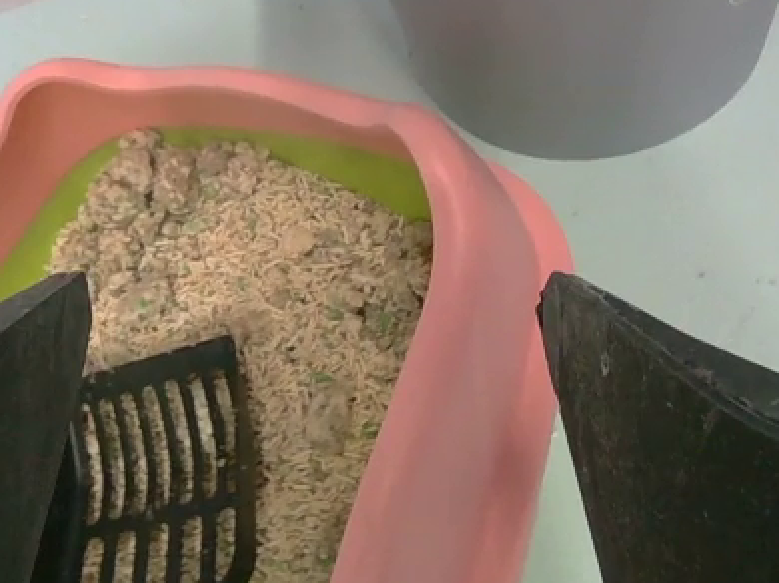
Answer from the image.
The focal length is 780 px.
> Would the beige litter @ (216, 238) survive a crop that discards everything to the left of the gripper?
no
> In a left-to-right scan of the image, is the black slotted scoop @ (148, 542) met before or after the midpoint?
before
> If this photo were flipped left to right, which half would the beige litter @ (216, 238) appear in, left or right?
right
